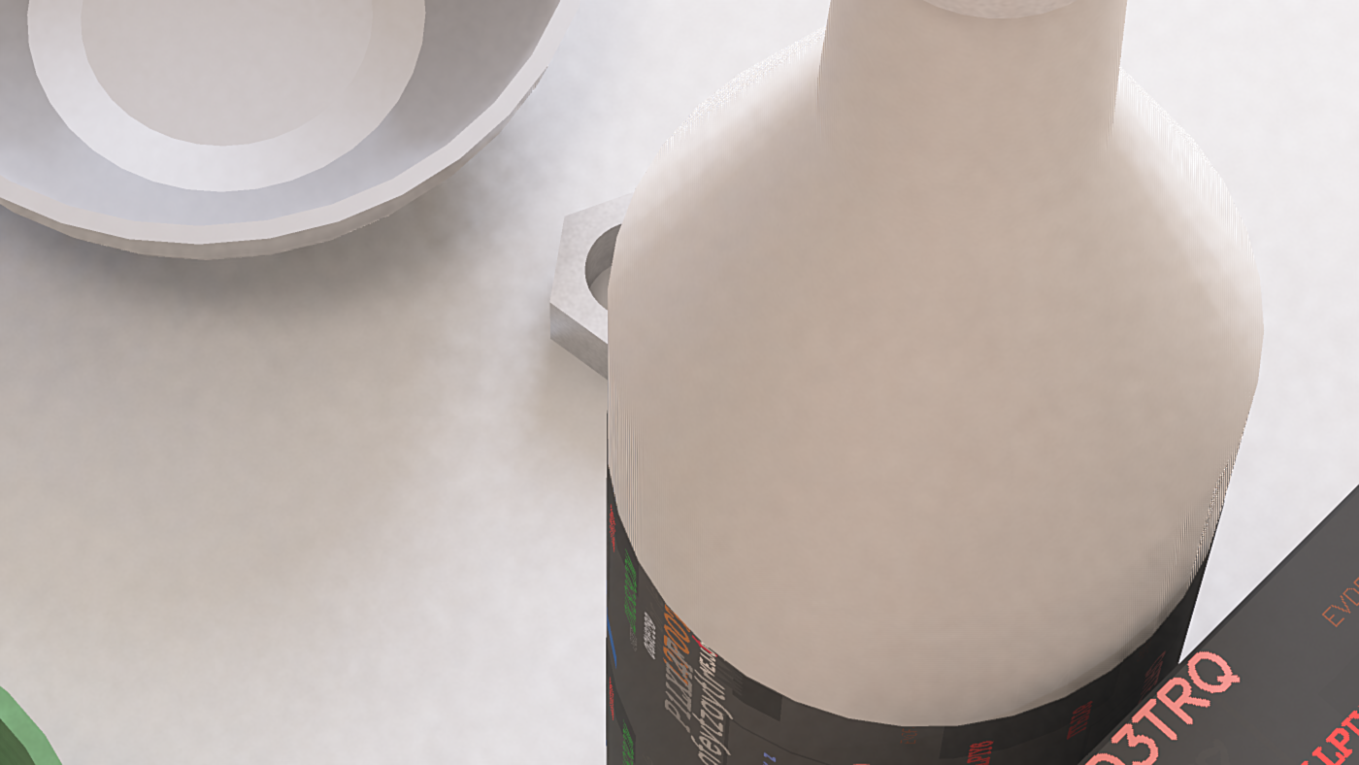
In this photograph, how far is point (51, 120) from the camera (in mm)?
800

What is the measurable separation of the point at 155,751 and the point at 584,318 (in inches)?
3.64

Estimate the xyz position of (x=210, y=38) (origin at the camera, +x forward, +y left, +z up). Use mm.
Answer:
(809, 74, 55)

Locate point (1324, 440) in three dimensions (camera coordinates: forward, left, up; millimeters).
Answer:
(788, -100, -9)

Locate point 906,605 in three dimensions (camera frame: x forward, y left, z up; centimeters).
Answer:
(57.4, -2.5, -2.5)

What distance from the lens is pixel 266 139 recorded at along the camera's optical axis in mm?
802

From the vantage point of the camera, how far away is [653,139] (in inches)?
31.79

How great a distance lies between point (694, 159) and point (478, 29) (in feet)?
0.750

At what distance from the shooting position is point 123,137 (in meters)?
0.801

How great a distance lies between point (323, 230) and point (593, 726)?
0.278ft

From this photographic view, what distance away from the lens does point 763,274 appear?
555 millimetres

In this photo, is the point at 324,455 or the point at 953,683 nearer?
the point at 953,683

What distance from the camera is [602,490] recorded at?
78.2 cm

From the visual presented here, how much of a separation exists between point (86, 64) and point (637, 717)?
0.193 m

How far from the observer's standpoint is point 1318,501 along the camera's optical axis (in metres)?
0.783

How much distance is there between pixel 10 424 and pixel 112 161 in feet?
0.149

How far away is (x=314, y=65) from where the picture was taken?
807 millimetres

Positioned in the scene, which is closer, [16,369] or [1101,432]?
[1101,432]

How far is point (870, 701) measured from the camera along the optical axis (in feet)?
1.973

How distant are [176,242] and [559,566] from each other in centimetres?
7.9

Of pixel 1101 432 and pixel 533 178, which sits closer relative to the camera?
pixel 1101 432
